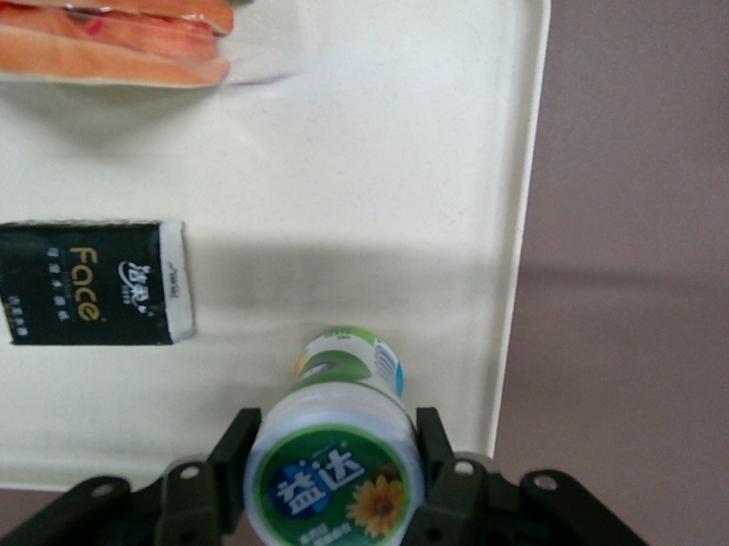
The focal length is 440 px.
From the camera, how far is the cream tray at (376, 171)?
approx. 0.200 m

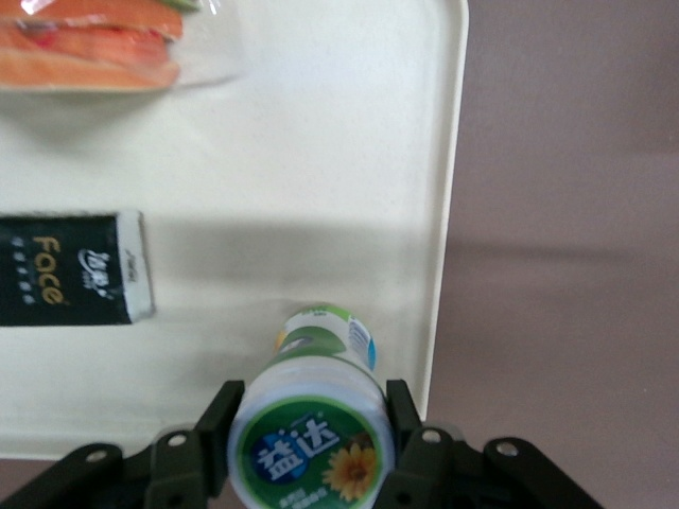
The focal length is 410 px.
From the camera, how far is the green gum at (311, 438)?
approx. 0.127 m

